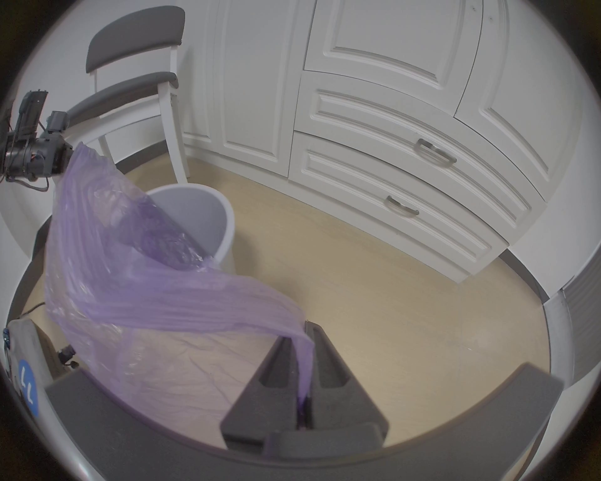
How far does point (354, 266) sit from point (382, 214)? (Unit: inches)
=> 7.5
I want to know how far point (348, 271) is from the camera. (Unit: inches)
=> 18.0
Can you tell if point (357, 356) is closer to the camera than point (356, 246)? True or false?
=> True.
